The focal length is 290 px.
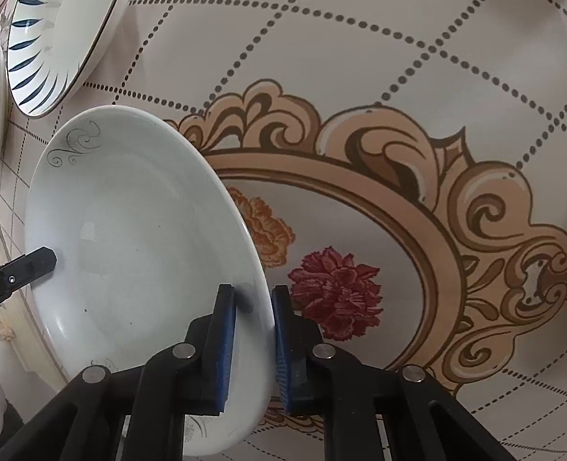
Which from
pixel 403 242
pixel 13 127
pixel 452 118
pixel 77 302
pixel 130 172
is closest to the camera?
pixel 452 118

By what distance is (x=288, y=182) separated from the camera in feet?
0.41

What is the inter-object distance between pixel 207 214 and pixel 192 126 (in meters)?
0.05

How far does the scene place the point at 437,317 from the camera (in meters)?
0.12

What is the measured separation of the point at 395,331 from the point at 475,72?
119mm

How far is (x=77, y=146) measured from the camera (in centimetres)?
13.6

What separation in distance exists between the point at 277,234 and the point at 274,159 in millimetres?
34

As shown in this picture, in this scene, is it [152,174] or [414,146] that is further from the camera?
[152,174]

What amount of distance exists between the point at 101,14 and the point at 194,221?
0.522ft

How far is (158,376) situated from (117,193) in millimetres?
123

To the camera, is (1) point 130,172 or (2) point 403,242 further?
(1) point 130,172

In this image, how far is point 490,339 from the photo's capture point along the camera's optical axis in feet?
0.37

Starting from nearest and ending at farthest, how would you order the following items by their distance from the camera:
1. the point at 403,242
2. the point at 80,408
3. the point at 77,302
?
1. the point at 80,408
2. the point at 403,242
3. the point at 77,302

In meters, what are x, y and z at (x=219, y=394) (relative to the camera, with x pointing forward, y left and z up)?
(0.067, 0.016, -0.043)

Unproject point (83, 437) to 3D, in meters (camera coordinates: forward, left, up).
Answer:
(0.040, 0.041, -0.046)

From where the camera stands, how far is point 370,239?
4.78 inches

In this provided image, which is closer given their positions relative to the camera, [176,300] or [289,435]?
[176,300]

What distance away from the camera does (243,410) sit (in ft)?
0.41

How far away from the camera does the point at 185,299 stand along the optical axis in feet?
0.50

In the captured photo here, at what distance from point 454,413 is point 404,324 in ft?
0.24

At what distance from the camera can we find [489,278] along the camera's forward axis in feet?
0.35

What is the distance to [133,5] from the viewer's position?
120 mm

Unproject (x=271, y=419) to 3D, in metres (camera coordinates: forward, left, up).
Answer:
(0.182, 0.005, -0.136)
